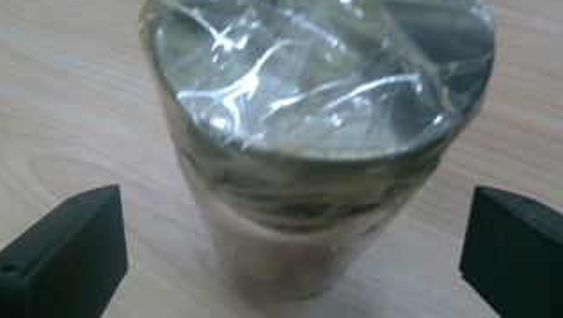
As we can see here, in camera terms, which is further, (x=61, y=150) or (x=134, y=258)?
(x=61, y=150)

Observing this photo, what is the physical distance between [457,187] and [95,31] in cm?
19.4

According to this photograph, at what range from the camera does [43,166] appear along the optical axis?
164 mm

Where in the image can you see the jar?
(309,112)

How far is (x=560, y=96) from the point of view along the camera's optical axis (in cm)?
19.1

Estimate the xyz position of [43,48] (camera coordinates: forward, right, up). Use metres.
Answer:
(0.196, -0.124, 0.058)

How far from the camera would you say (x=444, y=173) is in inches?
6.65

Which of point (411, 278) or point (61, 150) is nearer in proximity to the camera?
point (411, 278)

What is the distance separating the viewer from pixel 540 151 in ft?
0.576

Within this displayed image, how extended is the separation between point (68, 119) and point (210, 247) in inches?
3.68

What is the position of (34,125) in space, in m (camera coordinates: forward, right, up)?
(0.174, -0.115, 0.016)

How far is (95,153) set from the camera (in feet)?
0.550

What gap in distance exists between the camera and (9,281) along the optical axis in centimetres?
5.3

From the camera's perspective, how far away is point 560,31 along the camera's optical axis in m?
0.211

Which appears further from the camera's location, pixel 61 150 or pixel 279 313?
pixel 61 150

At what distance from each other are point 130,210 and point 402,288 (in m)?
0.111

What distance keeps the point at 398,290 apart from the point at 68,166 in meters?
0.146

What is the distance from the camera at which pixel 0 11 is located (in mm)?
208
